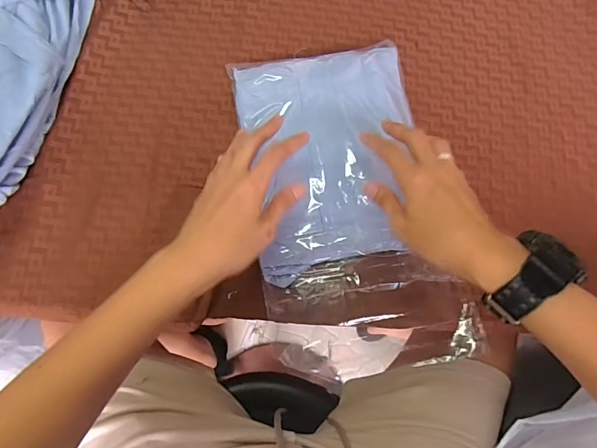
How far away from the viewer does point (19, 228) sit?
0.44m

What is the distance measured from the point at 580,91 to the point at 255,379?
23.30 inches

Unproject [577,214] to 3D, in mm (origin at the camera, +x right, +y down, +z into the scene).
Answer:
(326, -11, 479)

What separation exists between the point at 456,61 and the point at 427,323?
0.34 m

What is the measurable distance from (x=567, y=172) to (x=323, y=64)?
1.059 feet

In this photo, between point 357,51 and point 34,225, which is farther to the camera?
point 357,51

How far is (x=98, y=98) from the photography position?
487 mm

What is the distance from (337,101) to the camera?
45.7 centimetres

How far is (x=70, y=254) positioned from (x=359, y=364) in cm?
78.1

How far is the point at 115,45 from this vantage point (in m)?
0.51

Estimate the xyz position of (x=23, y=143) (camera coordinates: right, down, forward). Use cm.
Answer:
(-30.2, -8.9, 43.1)

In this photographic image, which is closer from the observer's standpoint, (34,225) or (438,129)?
(34,225)

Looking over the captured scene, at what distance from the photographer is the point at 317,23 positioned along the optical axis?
535 millimetres

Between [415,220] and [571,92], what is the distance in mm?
363

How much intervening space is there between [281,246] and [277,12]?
328 mm

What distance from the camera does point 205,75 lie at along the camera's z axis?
0.51 m

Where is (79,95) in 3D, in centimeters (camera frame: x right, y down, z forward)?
(-27.1, -15.9, 48.4)

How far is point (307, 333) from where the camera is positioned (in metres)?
1.04

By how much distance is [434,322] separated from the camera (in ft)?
1.45

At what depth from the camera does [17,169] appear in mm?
441
